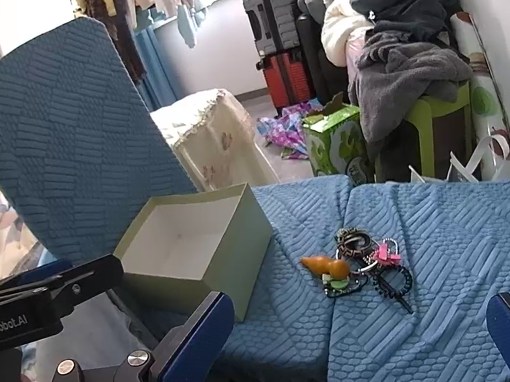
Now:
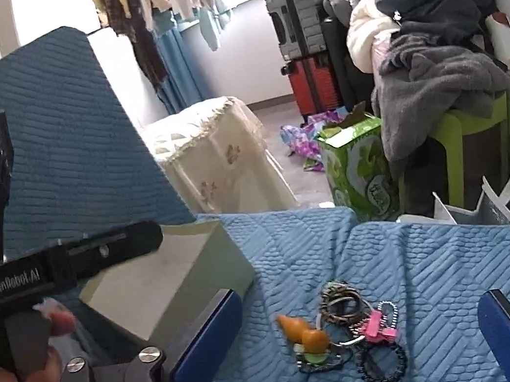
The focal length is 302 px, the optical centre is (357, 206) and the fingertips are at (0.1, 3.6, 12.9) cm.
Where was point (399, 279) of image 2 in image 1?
[396, 222]
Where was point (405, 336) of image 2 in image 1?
[407, 261]
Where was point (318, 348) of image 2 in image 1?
[342, 275]
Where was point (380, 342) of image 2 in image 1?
[389, 266]
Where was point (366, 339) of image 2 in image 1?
[378, 263]
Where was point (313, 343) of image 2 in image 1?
[338, 270]
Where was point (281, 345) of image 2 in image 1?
[308, 279]
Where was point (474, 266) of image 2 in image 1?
[452, 211]
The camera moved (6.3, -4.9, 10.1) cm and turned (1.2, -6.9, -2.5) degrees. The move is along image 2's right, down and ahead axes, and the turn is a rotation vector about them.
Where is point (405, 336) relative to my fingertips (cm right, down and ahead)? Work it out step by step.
In image 1: (407, 261)
Lens distortion: too large to triangulate
Depth ~ 29.5 cm
Right of the camera ~ 5.0 cm
Down from the camera ~ 13.7 cm
Offset = (right, down, depth) - fingertips = (5.0, 13.7, 29.5) - (0.1, 3.6, 12.9) = (4.9, 10.1, 16.6) cm
Between the fingers? no
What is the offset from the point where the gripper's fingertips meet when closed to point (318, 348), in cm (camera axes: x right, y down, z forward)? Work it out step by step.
In image 1: (342, 275)
Lens distortion: too large to triangulate
Depth ~ 28.5 cm
Right of the camera ~ -4.1 cm
Down from the camera ~ 14.7 cm
Offset = (right, down, depth) - fingertips = (-4.1, 14.7, 28.5) - (0.1, 3.6, 12.9) = (-4.2, 11.1, 15.6) cm
Between the fingers? no
